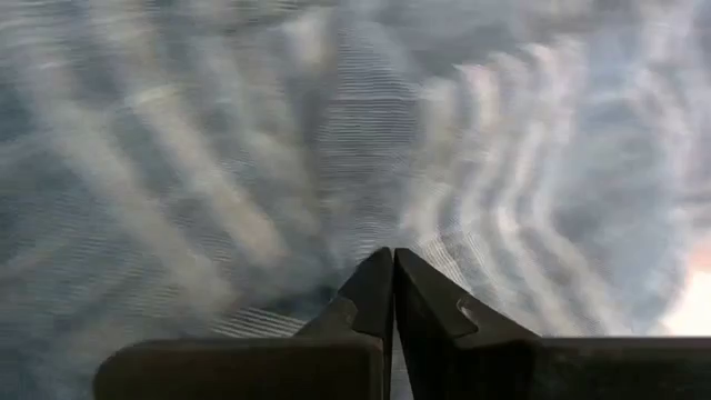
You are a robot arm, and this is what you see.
### how much do we shift the wrist sideways to center the fingers on the striped cloth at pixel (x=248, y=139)
1. 4 centimetres left
2. 4 centimetres right
1

### If I want the jaws centered on the striped cloth vertically in the wrist view, how far up or down do I go?
1. 4 centimetres up
2. 4 centimetres down
1

